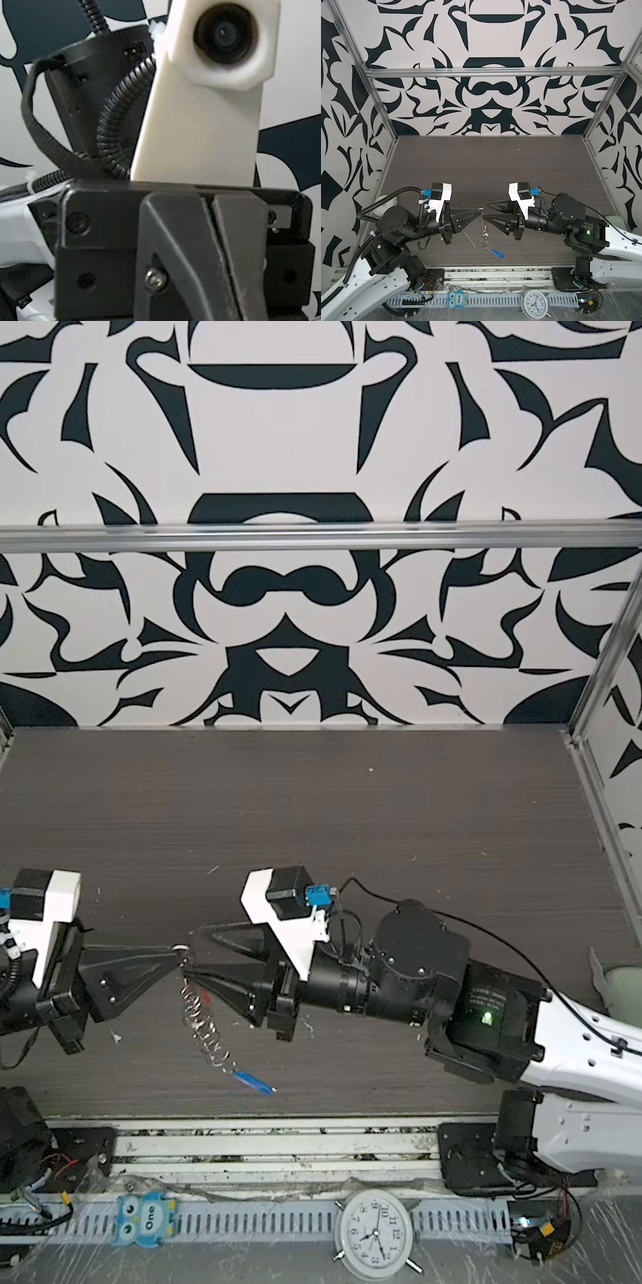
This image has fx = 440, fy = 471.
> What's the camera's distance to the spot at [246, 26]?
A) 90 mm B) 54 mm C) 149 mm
C
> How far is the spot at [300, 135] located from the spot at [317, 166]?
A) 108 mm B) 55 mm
B
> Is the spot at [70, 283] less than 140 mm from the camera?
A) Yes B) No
B
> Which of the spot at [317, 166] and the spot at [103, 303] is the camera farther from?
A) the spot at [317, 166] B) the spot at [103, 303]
A
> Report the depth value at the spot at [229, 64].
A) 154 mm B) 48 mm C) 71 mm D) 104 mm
A
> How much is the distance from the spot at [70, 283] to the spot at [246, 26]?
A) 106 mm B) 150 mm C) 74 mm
A
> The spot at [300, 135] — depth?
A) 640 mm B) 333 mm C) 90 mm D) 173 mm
A
